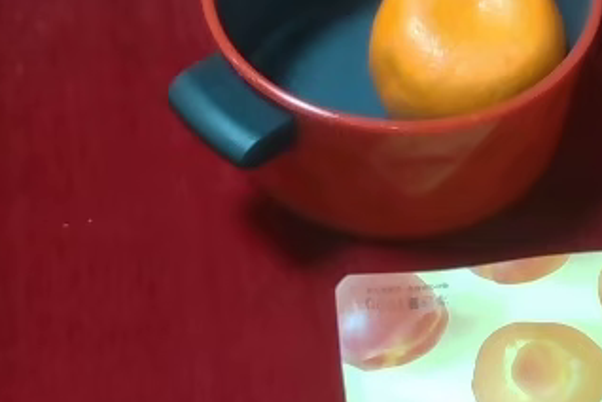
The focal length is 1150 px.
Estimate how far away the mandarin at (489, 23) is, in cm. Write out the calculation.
Physical size ≈ 7.0 cm
Opposite edges: (369, 59), (555, 5)
Apparent size = √((555 - 369)² + (59 - 5)²) = 194 px
Depth = focal length · physical size / apparent size = 1150 · 7.0 / 194 = 41.5 cm
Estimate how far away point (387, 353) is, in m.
0.409
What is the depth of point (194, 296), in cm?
43.4
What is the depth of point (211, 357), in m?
0.419
